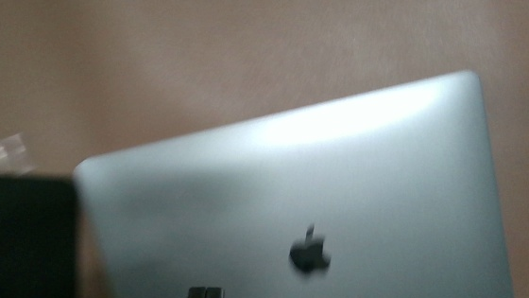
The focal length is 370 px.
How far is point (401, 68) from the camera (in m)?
0.269
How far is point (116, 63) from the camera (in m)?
0.266
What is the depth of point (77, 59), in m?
0.265
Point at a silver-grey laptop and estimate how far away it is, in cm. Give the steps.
Pixel: (381, 176)
Endpoints: (111, 286), (497, 198)
Apparent size = sqrt((497 - 111)^2 + (286 - 198)^2) = 396 px
Real size: about 30.2 cm
Distance from the camera = focal length * real size / apparent size = 370 * 30.2 / 396 = 28.2 cm
